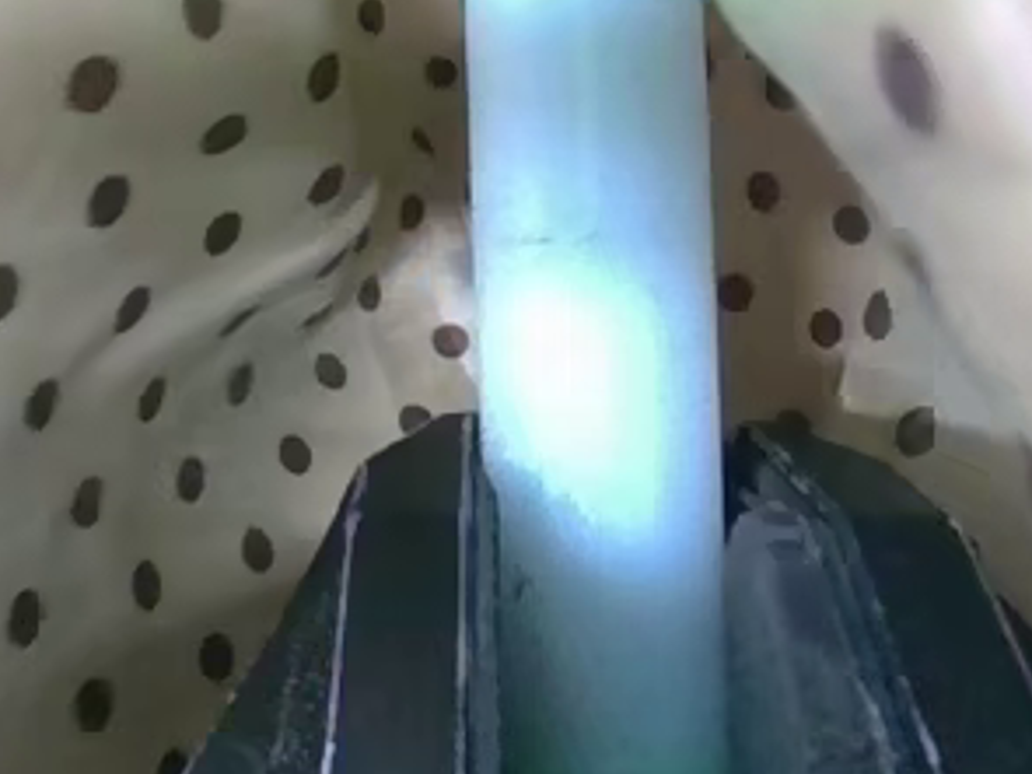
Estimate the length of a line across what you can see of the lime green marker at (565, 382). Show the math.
Real span ≈ 1.4 cm
Endpoints: (482, 386), (716, 377)
Apparent span = sqrt((716 - 482)^2 + (386 - 377)^2) = 234 px
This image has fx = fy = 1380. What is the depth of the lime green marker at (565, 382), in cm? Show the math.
Depth = focal length * real span / apparent span = 1380 * 1.4 / 234 = 8.3 cm
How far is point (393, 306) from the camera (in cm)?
11.8
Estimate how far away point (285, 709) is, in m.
0.066
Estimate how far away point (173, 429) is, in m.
0.104
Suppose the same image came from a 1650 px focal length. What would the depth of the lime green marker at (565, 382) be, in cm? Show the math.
Depth = focal length * real span / apparent span = 1650 * 1.4 / 234 = 9.9 cm
